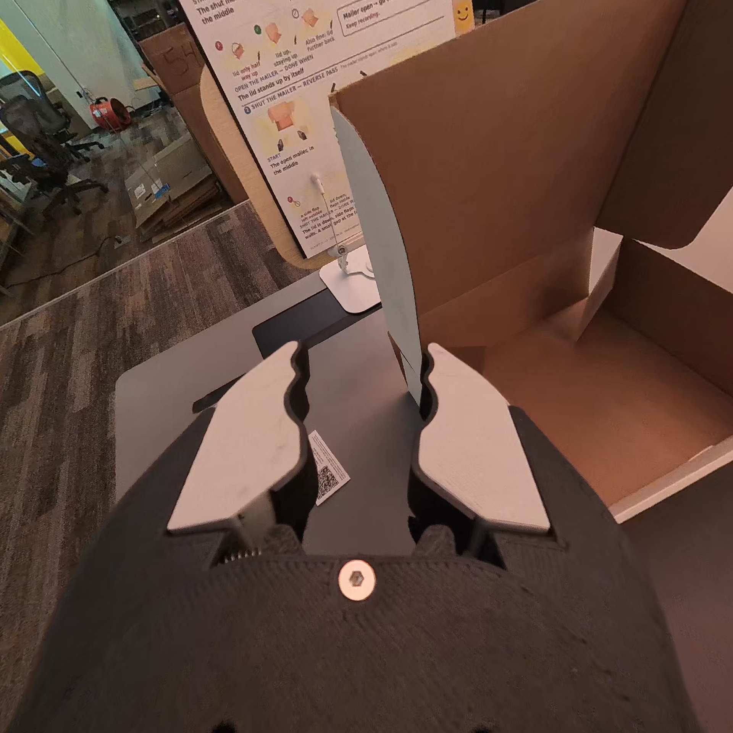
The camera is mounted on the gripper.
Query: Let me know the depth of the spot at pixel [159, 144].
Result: 395.6 centimetres
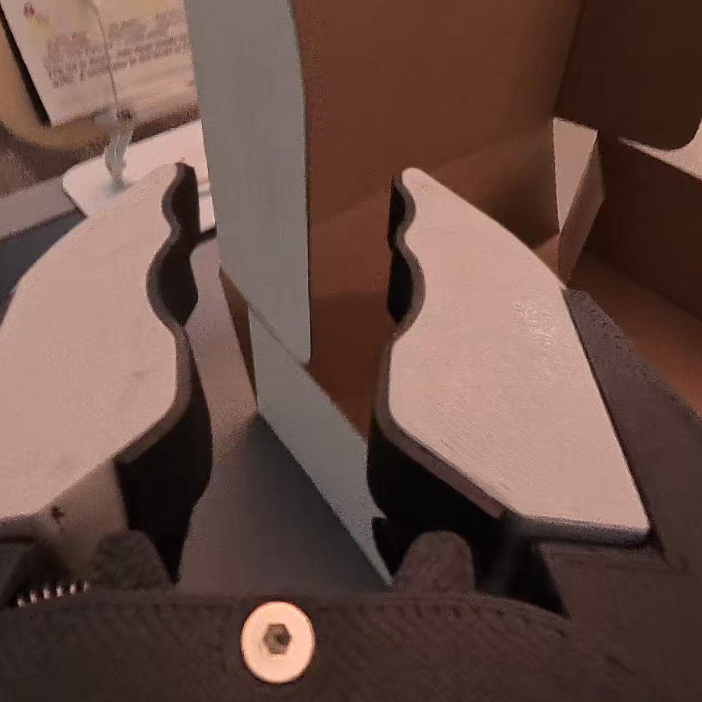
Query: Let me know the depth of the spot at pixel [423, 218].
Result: 10.7 centimetres
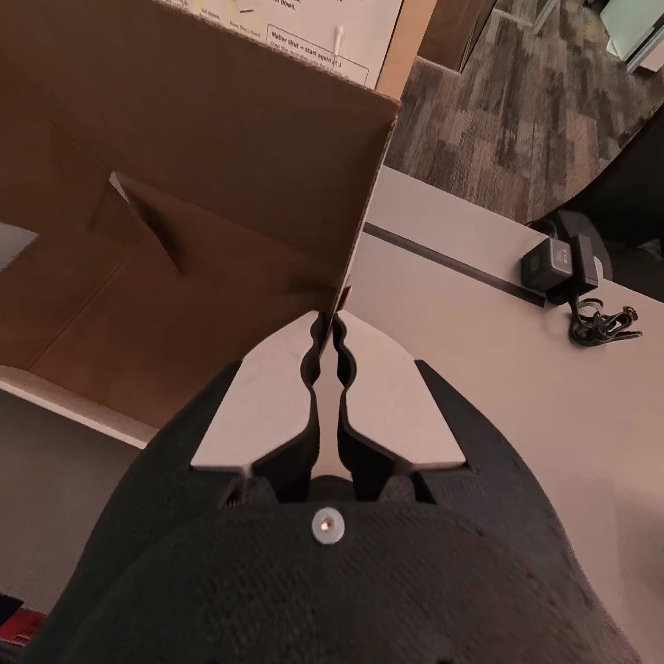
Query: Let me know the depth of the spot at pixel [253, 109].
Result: 16.3 centimetres
